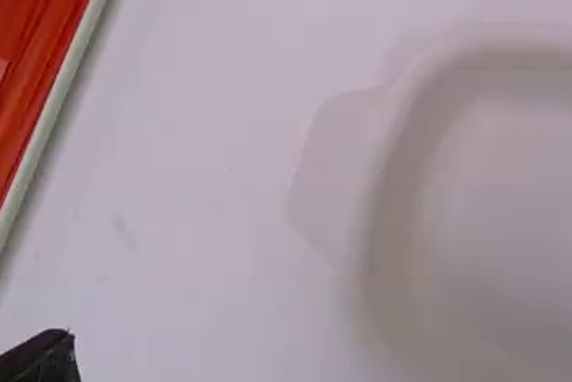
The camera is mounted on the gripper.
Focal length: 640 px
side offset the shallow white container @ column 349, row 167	left by 0.5 inches
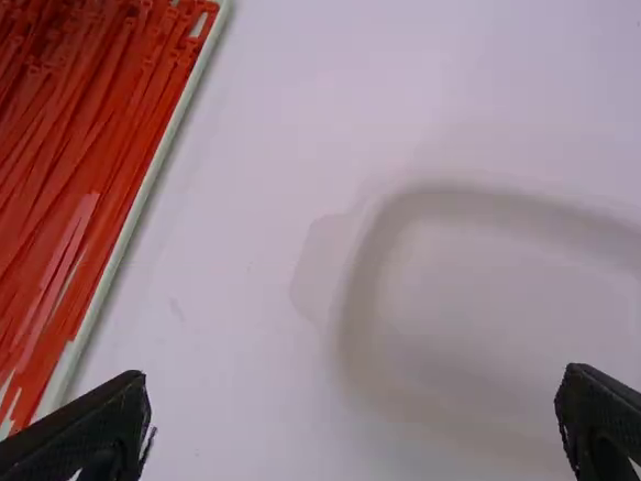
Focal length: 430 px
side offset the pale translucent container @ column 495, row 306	right by 3.2 inches
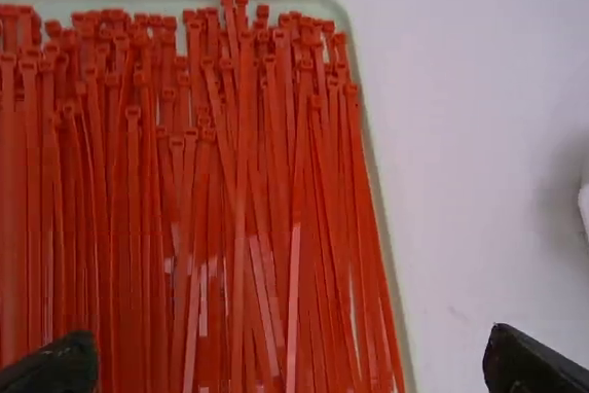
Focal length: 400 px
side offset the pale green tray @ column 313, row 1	right by 0.7 inches
